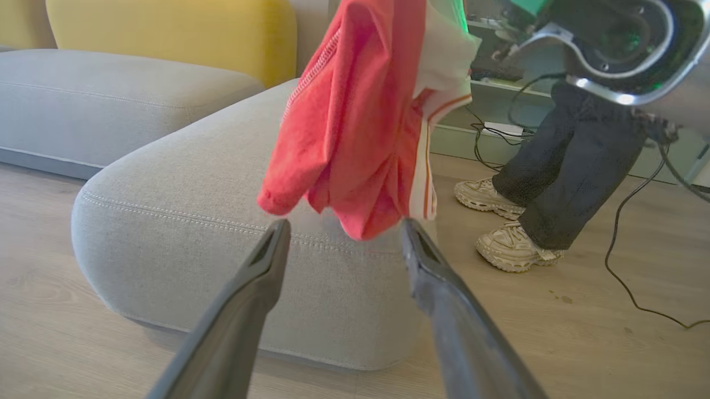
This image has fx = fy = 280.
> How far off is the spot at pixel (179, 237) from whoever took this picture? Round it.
15 inches.
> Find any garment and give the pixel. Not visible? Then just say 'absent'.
(356, 121)
